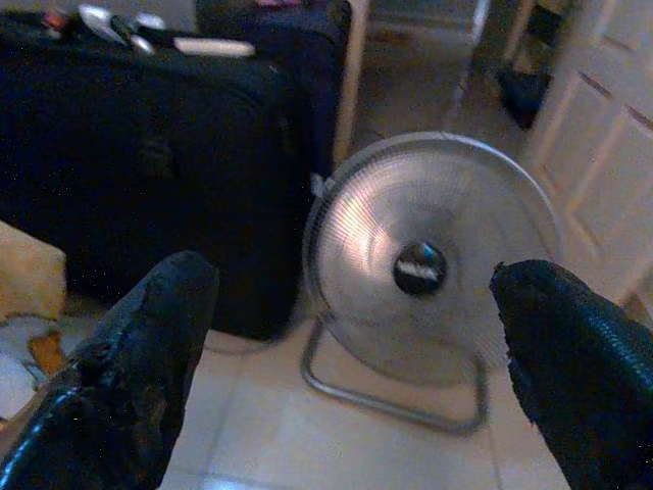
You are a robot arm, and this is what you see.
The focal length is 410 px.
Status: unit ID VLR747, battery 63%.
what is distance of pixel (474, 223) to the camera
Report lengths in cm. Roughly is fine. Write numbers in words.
Seventy centimetres
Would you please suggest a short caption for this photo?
Metal floor fan beside dark luggage
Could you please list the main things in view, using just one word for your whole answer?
Household-items
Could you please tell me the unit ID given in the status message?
The unit ID is VLR747.
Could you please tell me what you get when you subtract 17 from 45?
Subtracting 17 from 45 gives 28.
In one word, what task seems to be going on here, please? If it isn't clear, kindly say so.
Unclear
